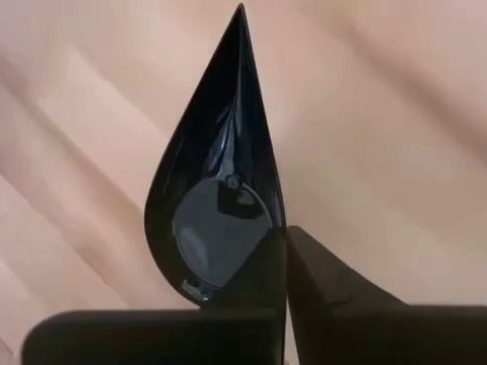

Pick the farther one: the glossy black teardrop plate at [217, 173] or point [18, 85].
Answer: point [18, 85]
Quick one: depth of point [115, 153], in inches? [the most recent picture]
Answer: approximately 7.2 inches
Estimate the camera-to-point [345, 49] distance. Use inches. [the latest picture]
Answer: approximately 5.6 inches
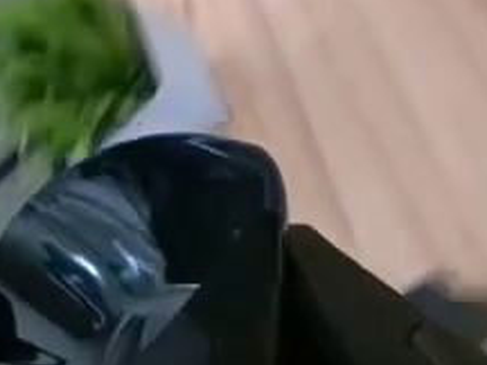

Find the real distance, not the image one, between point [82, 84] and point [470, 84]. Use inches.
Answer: approximately 7.4 inches
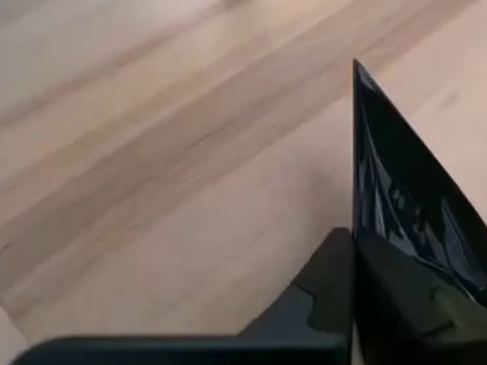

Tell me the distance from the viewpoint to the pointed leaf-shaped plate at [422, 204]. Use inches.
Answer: approximately 4.4 inches
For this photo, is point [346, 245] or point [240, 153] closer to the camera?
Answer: point [346, 245]
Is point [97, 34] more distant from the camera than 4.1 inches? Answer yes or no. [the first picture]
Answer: yes
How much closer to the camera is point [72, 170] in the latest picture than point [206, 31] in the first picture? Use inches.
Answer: 1.1 inches
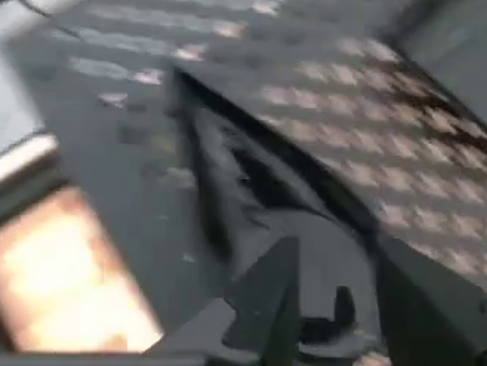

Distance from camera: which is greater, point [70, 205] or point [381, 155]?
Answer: point [70, 205]
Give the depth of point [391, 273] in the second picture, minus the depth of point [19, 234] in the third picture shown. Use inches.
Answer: 8.9 inches
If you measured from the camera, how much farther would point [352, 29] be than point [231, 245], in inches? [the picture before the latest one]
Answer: approximately 1.1 inches
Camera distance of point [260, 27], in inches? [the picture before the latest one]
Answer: approximately 5.9 inches
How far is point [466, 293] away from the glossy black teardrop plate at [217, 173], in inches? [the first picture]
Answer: approximately 4.7 inches
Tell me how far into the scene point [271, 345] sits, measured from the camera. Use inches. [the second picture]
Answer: approximately 2.8 inches
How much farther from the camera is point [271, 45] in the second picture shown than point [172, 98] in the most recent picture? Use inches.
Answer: 10.2 inches
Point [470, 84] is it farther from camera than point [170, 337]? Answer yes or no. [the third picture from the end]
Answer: yes
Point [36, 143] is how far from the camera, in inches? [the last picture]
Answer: approximately 12.1 inches
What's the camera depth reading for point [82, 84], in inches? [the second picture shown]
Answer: approximately 14.3 inches
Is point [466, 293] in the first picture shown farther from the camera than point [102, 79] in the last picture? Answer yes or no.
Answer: no
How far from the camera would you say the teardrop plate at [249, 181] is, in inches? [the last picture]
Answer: approximately 6.0 inches
